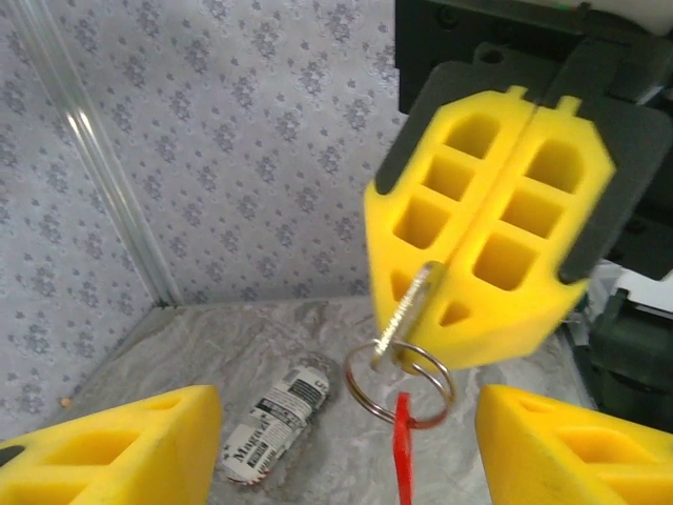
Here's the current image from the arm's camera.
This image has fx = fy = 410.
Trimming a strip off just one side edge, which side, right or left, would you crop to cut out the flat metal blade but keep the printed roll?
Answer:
Right.
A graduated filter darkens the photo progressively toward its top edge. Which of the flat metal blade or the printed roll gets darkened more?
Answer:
The flat metal blade.
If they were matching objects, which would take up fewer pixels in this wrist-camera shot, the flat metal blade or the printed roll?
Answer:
The printed roll.
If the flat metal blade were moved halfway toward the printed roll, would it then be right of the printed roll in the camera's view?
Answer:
Yes.
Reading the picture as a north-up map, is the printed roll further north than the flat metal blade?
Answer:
No.
